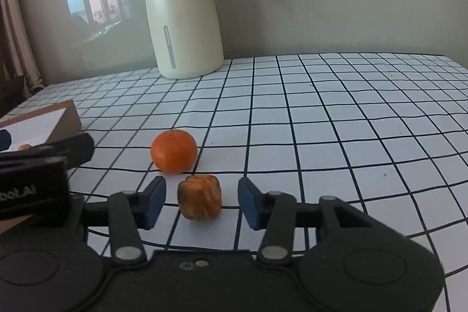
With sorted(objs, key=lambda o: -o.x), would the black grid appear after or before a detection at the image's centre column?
Before.
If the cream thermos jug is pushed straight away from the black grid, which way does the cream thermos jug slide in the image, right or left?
Left.
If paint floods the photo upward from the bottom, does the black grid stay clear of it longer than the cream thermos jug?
No.
